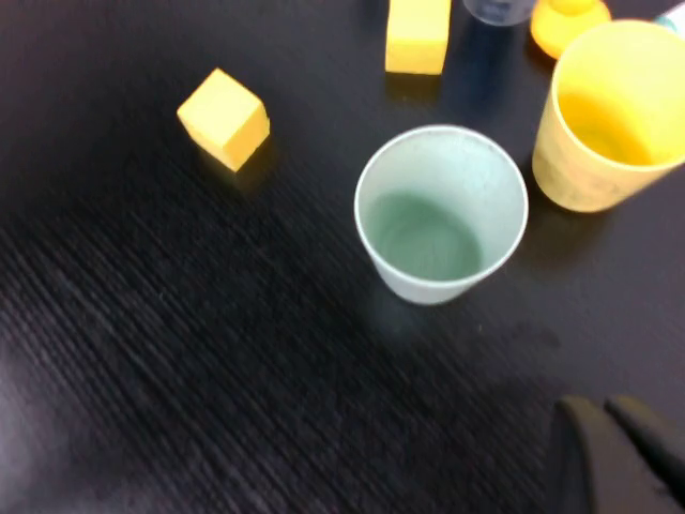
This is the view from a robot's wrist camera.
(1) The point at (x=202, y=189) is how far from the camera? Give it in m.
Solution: Close to 0.425 m.
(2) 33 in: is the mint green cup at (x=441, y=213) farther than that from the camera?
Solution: Nope.
